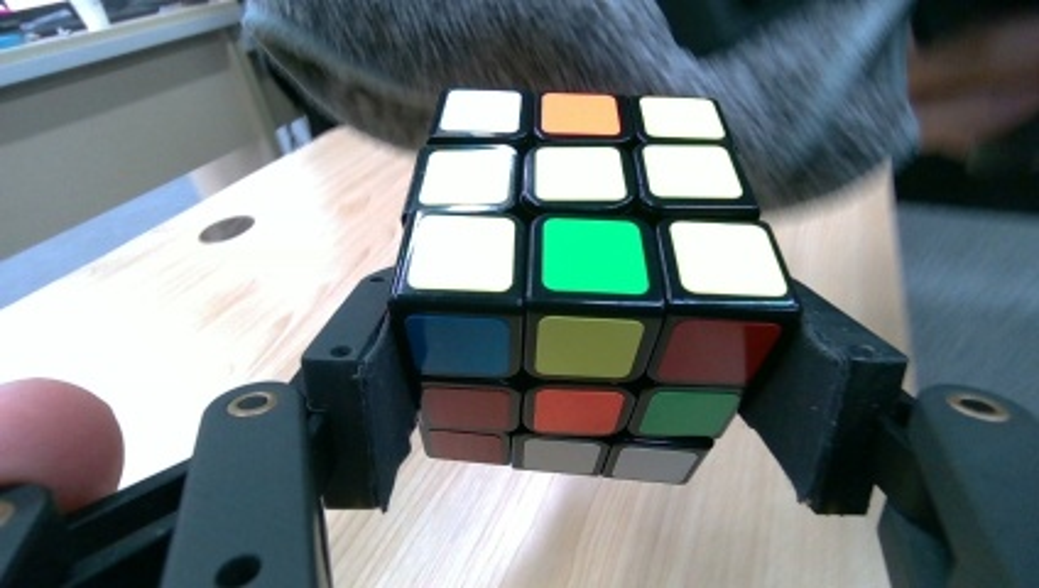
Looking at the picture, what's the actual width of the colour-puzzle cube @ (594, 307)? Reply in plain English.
The physical width of the colour-puzzle cube @ (594, 307) comes out to 61 mm.
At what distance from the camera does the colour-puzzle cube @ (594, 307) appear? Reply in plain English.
The depth of the colour-puzzle cube @ (594, 307) is 78 mm.
